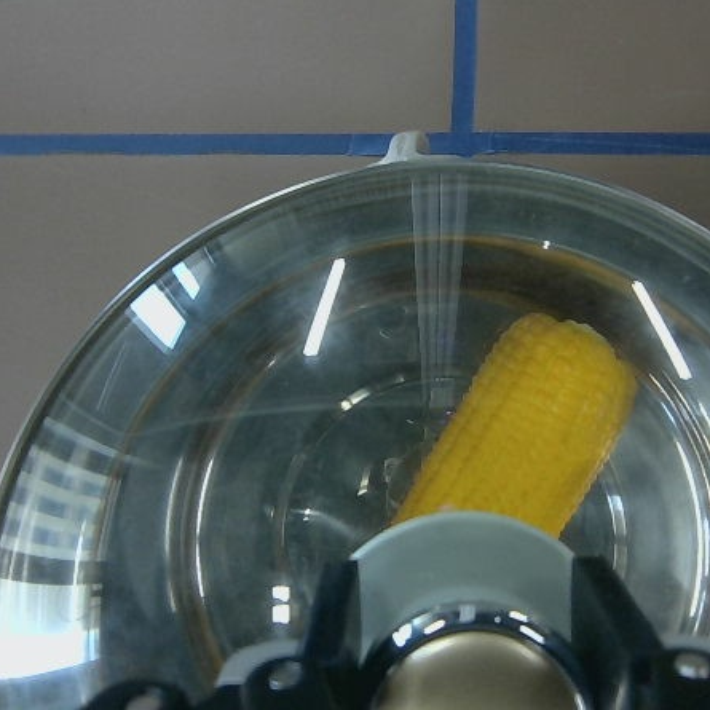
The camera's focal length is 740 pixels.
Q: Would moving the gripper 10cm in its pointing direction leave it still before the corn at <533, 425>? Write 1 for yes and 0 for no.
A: 0
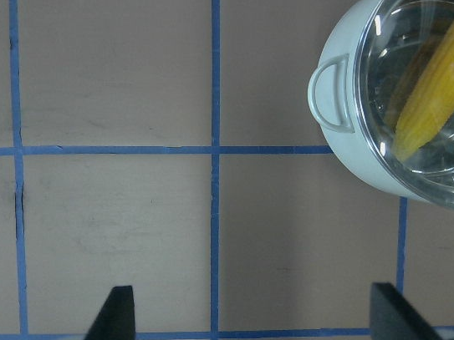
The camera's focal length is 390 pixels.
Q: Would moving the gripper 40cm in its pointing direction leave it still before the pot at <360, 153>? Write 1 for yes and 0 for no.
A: 0
